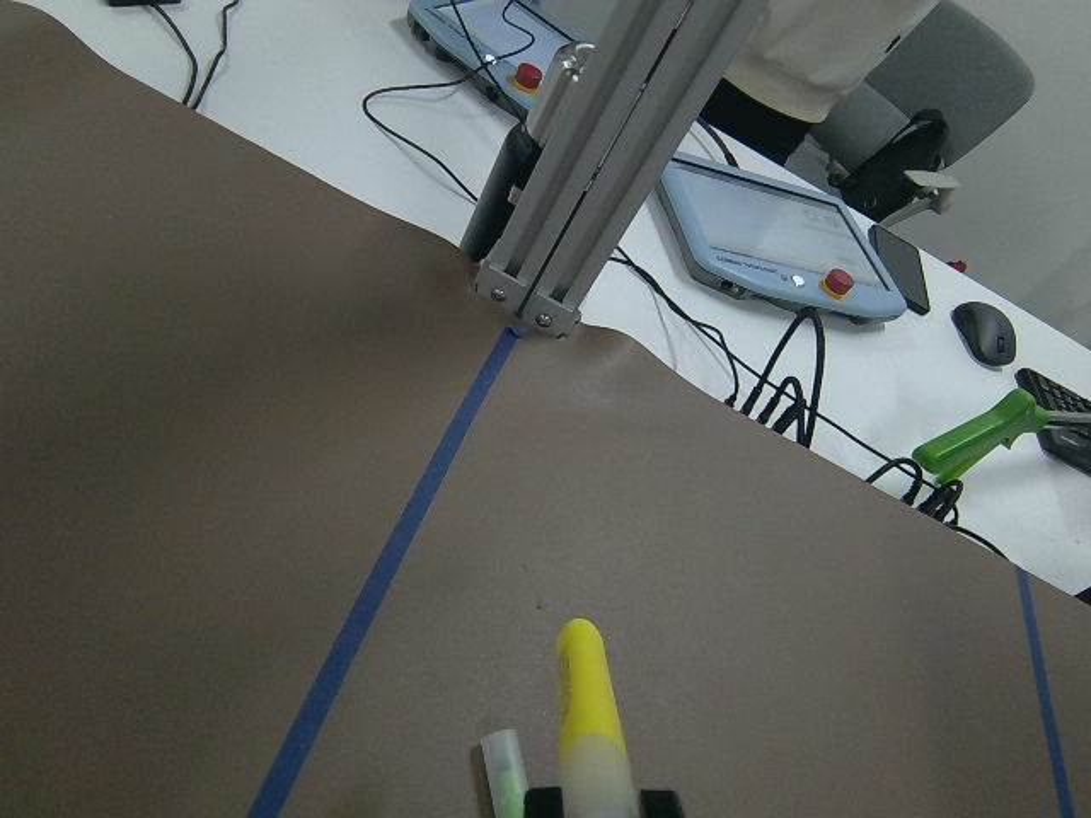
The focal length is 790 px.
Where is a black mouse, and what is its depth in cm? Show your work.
Location: (986, 331)
Endpoints: (971, 302), (1004, 364)
Apparent span = sqrt((1004 - 971)^2 + (364 - 302)^2) = 70 px
Physical span ≈ 9.5 cm
Distance from the camera = focal length * physical span / apparent span = 790 * 9.5 / 70 = 107.2 cm
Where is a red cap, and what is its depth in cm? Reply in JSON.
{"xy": [839, 282], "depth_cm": 86.9}
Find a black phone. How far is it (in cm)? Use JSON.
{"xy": [899, 256], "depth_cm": 107.6}
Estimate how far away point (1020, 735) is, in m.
0.46
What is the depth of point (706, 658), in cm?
40.4
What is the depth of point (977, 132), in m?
1.90
